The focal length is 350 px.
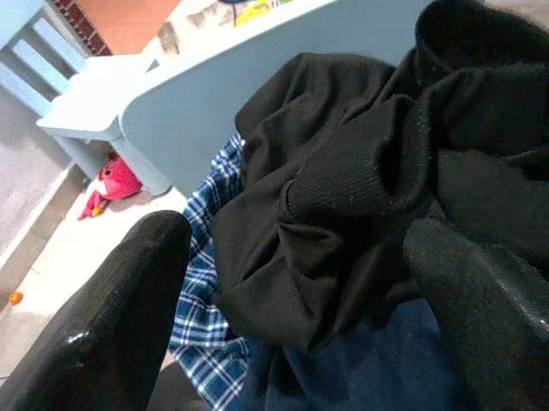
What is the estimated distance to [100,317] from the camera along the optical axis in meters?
0.06

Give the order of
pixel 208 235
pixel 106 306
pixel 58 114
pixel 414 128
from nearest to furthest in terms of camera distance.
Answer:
pixel 106 306 → pixel 414 128 → pixel 208 235 → pixel 58 114

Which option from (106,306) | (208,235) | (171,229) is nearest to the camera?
(106,306)

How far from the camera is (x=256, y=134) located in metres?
0.26

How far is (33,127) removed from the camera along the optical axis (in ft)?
3.32

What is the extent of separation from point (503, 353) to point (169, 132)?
315 millimetres

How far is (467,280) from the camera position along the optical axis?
0.246ft

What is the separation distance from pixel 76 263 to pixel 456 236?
3.718ft

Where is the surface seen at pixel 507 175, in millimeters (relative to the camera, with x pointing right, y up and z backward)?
(114, 14, -174)

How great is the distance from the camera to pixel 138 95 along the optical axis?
0.988 ft

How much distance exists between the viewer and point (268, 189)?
0.706 feet

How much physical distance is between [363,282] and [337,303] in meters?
0.01

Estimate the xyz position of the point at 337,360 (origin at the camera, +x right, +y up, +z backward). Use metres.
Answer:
(0.028, -0.075, -0.166)

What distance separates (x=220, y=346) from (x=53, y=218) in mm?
1094

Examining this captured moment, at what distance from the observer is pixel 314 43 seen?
308mm

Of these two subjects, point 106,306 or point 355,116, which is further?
point 355,116

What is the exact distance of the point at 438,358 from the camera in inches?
5.61

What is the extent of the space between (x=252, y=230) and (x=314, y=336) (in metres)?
0.07

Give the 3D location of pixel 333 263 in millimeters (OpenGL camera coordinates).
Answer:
(25, -27, -158)

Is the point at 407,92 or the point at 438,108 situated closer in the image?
the point at 438,108

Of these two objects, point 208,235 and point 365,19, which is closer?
point 208,235

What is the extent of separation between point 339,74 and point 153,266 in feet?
0.78

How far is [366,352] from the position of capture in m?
0.16
